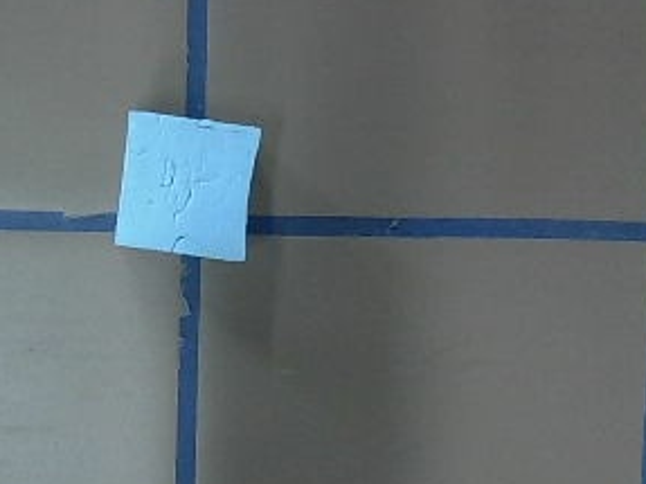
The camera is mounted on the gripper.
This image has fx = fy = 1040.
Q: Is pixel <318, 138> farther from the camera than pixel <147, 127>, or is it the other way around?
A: pixel <318, 138>
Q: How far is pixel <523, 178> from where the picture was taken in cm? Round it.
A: 54cm
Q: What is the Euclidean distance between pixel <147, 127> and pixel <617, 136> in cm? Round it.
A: 24cm
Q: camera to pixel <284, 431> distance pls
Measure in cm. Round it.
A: 53cm
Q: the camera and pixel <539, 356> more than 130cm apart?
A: no
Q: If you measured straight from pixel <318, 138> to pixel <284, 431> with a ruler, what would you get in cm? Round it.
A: 15cm
